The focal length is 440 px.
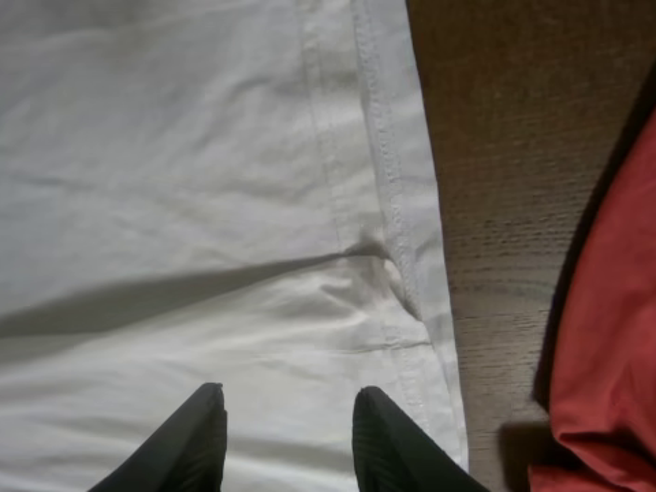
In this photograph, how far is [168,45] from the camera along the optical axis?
179 millimetres

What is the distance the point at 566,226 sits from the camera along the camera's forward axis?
0.623 feet

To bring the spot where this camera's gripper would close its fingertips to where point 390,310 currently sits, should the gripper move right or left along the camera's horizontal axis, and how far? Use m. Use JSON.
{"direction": "right", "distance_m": 0.037}

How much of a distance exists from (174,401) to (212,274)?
82 millimetres

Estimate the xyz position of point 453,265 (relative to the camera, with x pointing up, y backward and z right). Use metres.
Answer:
(-0.009, -0.200, 0.054)

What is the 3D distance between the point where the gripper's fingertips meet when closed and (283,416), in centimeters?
15.1

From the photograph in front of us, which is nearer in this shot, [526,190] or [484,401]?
[526,190]

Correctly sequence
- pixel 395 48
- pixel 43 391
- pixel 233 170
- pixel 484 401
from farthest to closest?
pixel 43 391 > pixel 484 401 > pixel 233 170 > pixel 395 48

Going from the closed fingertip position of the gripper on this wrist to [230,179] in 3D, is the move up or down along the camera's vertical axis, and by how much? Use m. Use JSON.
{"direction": "up", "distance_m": 0.064}

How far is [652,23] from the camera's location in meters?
0.17

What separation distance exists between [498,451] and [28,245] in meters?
0.26

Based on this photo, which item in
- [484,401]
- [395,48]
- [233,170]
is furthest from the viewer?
[484,401]

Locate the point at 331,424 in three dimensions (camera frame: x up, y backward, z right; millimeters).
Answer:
(-93, -233, 1)

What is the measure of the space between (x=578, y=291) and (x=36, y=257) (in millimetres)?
256

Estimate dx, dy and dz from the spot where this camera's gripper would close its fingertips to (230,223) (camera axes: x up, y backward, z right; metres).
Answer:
(0.045, -0.107, -0.036)

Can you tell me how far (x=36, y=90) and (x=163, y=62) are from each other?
0.06 m

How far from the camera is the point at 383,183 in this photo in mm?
190

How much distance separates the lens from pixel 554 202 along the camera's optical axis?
0.614ft

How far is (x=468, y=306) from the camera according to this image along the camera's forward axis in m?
0.21

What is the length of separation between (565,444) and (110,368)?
228 mm

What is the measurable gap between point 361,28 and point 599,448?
20.7cm

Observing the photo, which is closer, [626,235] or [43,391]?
[626,235]

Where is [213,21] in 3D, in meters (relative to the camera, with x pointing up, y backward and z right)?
(0.091, -0.175, -0.046)

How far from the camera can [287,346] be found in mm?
220

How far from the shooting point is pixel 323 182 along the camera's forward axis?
19.2 cm

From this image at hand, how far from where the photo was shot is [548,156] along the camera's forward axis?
7.15 inches
